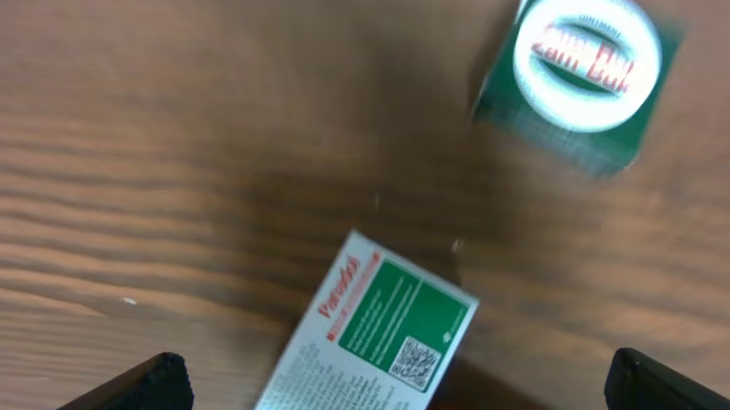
the box near (367,353) forward distance from tips along the gripper's axis: 4.2 centimetres.
